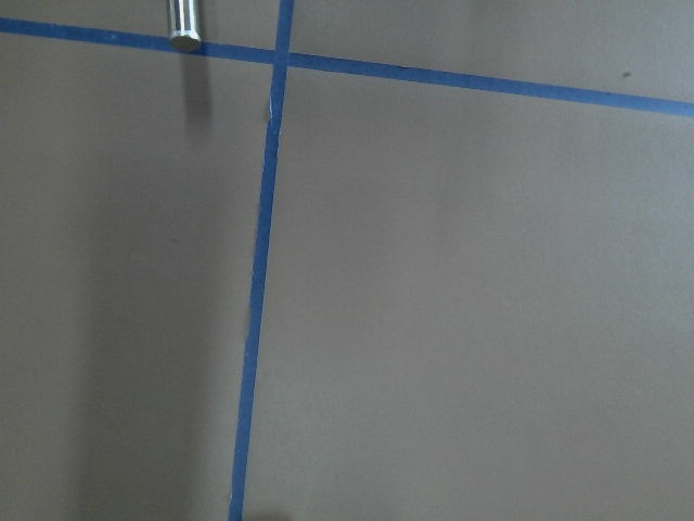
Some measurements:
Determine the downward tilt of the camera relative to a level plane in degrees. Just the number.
85
